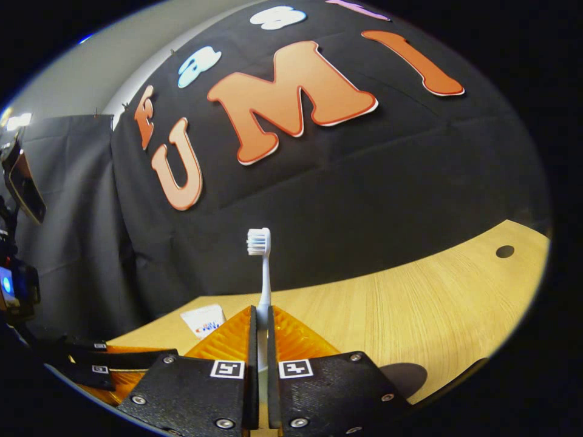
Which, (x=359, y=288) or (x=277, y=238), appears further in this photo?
(x=277, y=238)

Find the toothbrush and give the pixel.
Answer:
[266,285]

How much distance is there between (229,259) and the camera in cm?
57.1

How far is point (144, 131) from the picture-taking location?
2.077ft

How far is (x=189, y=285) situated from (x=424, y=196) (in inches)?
34.95

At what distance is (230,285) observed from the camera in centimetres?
60.4

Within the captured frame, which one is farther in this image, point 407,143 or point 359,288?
point 359,288

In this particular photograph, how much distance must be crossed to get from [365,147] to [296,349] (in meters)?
0.397

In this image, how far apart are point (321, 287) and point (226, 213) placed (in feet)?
1.134

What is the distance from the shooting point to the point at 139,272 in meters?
0.693

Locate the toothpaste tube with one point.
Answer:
(204, 320)

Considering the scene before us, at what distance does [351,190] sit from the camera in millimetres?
393

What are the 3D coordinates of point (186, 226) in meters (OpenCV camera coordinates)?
(-0.371, 0.032, 0.622)

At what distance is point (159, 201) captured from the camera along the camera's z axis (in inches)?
27.16

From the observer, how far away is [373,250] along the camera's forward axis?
16.21 inches

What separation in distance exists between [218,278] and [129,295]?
518 mm

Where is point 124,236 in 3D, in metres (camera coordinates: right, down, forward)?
(-0.793, 0.093, 0.674)

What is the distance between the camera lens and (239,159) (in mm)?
463

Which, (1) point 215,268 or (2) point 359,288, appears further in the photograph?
(1) point 215,268

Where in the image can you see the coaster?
(405, 376)
